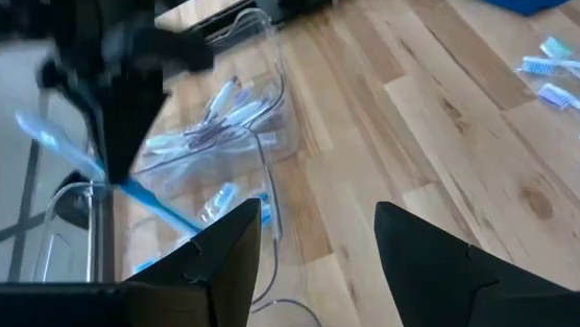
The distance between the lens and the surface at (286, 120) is 452 millimetres.
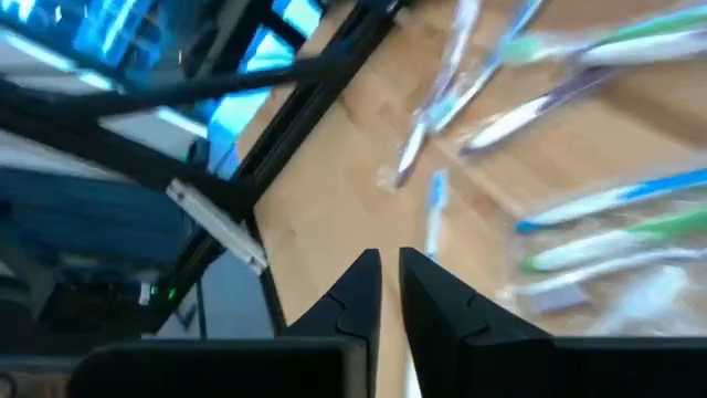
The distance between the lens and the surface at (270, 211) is 460 millimetres.
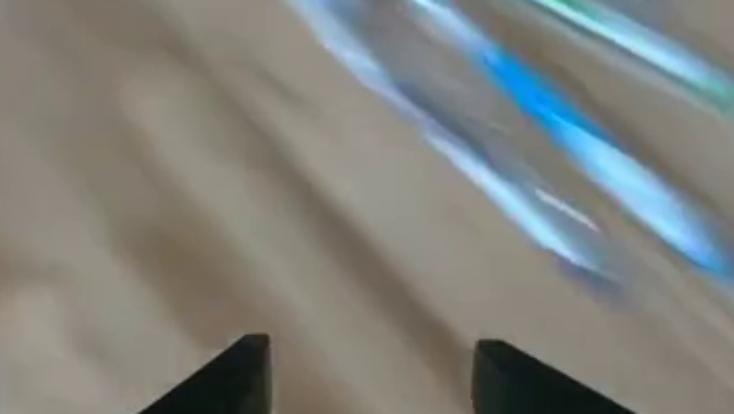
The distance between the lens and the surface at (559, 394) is 85 millimetres.
